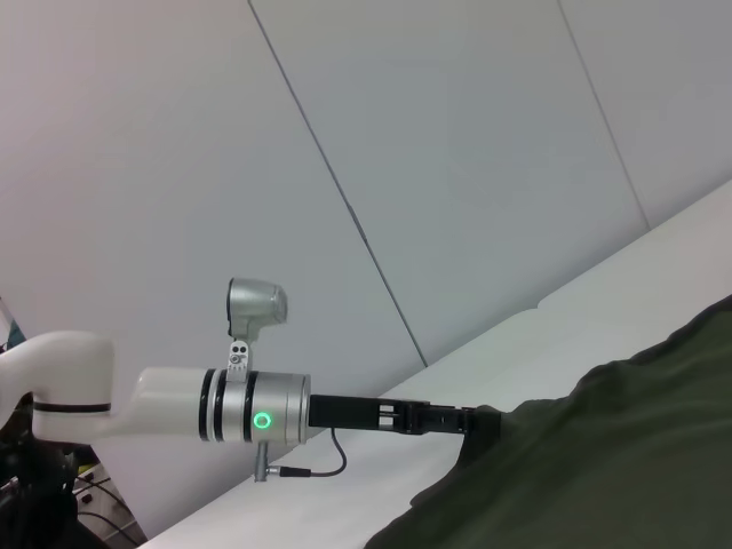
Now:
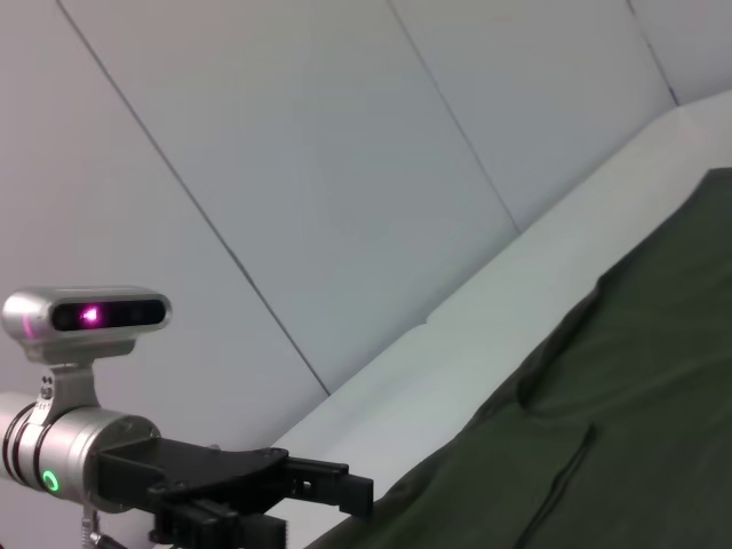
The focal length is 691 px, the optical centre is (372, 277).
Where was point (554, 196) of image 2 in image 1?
[692, 195]
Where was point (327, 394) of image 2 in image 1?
[425, 365]
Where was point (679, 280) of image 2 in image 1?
out of view
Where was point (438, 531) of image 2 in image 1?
[548, 517]
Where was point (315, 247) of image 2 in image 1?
[433, 215]
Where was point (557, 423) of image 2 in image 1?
[692, 428]
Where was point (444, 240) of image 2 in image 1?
[567, 226]
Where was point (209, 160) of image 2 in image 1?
[342, 114]
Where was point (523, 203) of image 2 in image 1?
[657, 198]
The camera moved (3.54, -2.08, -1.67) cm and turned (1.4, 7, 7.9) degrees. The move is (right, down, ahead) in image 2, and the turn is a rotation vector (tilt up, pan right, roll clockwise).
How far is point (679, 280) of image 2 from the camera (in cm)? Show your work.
Match in image 1: out of view, so can't triangulate
Depth by eye: about 62.5 cm
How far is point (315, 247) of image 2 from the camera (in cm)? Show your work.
Match in image 1: (433, 215)
Lens distortion: small
With the camera's turn undone = (433, 215) rotated by (-1.4, -7, -7.9) degrees = (341, 230)
Disparity in x = 341 - 315 = 26 px
Pixels from centre = 341 - 372 = -31 px
Depth = (focal length * move right - pixels from centre * move ahead) / disparity = (691 * 3.54 - (-31) * (-1.67)) / 26 = (2446.14 - 51.77) / 26 = 2394.37 / 26 = 92.1 cm
